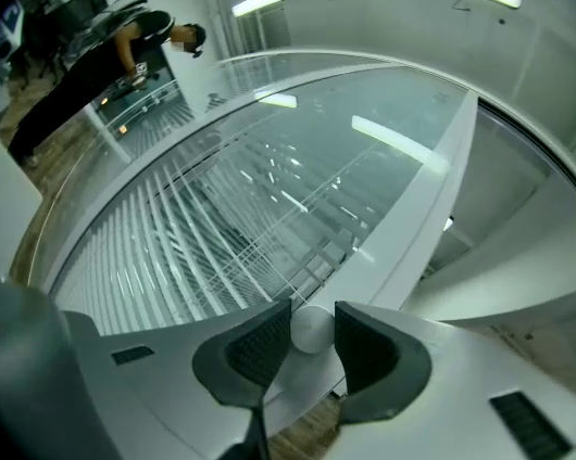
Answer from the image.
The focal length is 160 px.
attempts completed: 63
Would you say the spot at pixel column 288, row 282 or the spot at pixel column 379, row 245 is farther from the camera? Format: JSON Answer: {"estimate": "spot at pixel column 288, row 282"}
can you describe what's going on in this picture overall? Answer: a wide, distorted view from a gripper shows its two dark fingers around a round white knob-like piece, in front of a large glassy panel with a pale frame. rows of pale bars and bright lights show in or through the glass. a person in dark clothes and a cap is off to the upper left, holding something in their hands.
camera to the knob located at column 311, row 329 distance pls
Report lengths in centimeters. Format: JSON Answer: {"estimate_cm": 10.9}
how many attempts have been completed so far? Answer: 63 attempts
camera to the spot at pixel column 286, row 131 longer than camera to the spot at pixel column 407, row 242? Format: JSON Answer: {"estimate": true}
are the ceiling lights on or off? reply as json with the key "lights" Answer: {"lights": "on"}
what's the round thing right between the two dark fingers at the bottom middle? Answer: a white knob
